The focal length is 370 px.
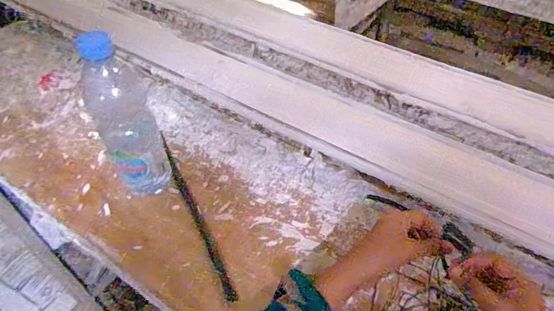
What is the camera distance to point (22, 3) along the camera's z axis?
3.133ft

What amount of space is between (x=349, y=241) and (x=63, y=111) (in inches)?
21.80

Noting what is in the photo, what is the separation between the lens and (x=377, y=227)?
0.509m

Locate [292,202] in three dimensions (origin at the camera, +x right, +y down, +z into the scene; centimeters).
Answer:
(2.5, 6.8, 54.9)

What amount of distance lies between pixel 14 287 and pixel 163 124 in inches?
42.23

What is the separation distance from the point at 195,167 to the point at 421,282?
36.4 centimetres

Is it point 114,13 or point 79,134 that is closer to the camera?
point 79,134

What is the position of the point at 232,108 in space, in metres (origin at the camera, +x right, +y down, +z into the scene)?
(-0.074, -0.082, 0.648)

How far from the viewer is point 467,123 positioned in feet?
1.986

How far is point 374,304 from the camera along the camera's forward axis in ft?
1.452

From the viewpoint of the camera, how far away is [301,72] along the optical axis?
75.4cm

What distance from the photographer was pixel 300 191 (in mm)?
559

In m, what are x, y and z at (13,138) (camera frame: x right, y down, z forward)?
(-0.431, -0.030, 0.668)

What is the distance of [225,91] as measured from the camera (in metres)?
0.660

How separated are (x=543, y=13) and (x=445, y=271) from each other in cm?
123.9

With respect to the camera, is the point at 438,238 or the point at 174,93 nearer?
the point at 438,238

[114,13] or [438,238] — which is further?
[114,13]

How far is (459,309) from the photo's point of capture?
426 mm

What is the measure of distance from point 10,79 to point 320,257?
702 millimetres

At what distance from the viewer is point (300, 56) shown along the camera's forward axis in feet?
2.456

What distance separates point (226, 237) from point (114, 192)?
18.2 centimetres

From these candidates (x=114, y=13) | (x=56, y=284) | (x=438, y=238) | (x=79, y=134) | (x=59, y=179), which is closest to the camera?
(x=438, y=238)

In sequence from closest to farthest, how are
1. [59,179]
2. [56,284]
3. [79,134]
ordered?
[59,179] → [79,134] → [56,284]
